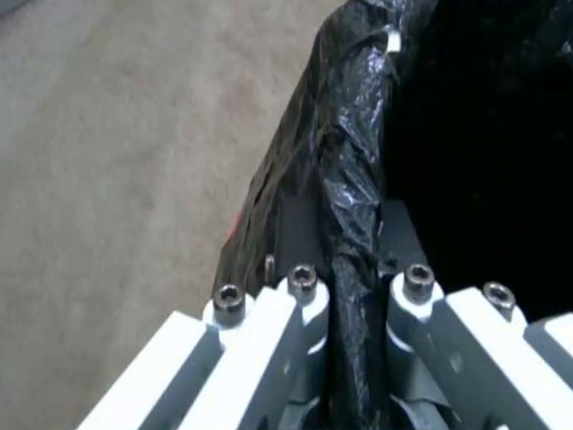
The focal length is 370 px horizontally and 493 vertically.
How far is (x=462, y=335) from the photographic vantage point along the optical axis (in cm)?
6.6

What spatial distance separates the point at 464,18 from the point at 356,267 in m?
0.111

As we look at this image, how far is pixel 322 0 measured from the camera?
1.208m

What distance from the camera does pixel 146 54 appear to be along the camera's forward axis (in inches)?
29.27

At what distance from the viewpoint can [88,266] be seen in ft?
1.612

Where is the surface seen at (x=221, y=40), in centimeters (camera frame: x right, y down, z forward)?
(-15.3, -31.0, 86.5)

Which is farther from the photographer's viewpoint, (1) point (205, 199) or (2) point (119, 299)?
(1) point (205, 199)

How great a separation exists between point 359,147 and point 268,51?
87.7 centimetres

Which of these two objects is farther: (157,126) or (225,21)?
(225,21)

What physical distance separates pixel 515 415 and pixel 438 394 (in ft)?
0.083

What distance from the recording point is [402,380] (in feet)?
0.271

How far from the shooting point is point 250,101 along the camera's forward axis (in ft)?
2.580

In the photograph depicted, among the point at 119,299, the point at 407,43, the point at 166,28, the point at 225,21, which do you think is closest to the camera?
the point at 407,43

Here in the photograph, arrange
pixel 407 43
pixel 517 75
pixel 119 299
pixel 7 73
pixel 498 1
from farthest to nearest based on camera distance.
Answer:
pixel 7 73 → pixel 119 299 → pixel 517 75 → pixel 498 1 → pixel 407 43

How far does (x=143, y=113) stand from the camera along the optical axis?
2.159 ft

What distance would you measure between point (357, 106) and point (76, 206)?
53.0 cm

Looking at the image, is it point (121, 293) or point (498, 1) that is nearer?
point (498, 1)

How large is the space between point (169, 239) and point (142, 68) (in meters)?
0.310

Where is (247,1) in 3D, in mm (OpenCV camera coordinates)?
(-107, -449, 1012)

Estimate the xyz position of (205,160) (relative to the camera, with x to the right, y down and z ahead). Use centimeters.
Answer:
(-14.2, -7.3, 65.6)

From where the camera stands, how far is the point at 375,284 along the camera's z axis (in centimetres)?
8.5

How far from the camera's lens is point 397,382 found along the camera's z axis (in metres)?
0.083

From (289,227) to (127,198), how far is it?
522mm
